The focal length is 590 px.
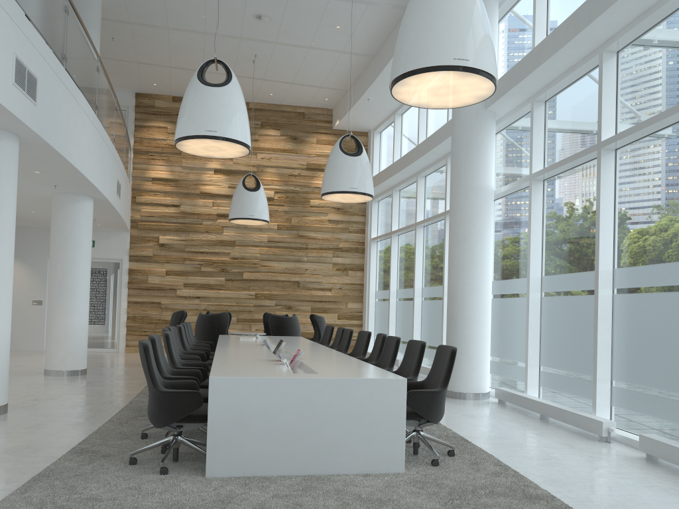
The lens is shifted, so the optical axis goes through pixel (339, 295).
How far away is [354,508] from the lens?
12.1 feet

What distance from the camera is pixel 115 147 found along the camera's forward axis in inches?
453

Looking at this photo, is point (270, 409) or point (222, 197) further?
point (222, 197)

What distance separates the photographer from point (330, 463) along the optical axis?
4430mm

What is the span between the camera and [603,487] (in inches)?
172

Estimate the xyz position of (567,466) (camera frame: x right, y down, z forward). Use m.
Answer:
(1.91, 1.44, 4.93)

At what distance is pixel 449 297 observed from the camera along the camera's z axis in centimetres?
888

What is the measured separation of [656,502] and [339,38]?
10.4 m

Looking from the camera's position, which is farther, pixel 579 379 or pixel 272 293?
pixel 272 293

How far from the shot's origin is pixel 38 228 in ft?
48.4

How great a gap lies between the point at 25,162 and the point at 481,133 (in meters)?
6.39

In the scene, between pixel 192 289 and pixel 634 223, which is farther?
pixel 192 289

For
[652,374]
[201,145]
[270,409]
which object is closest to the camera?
[270,409]

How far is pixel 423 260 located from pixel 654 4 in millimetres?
7414

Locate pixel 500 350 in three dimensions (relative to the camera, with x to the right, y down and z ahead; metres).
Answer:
(2.51, 0.87, 9.17)

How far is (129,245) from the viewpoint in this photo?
1508 cm

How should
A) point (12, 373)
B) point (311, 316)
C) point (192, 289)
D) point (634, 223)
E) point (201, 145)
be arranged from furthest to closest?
point (192, 289), point (311, 316), point (12, 373), point (201, 145), point (634, 223)

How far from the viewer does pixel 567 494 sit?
4.17 metres

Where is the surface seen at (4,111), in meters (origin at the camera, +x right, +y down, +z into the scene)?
(-3.27, -1.80, 5.75)

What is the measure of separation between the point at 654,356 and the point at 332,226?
35.8 ft

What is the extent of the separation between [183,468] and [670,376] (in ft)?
14.6

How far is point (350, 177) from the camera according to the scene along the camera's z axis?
9228 mm

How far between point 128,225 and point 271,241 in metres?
3.59
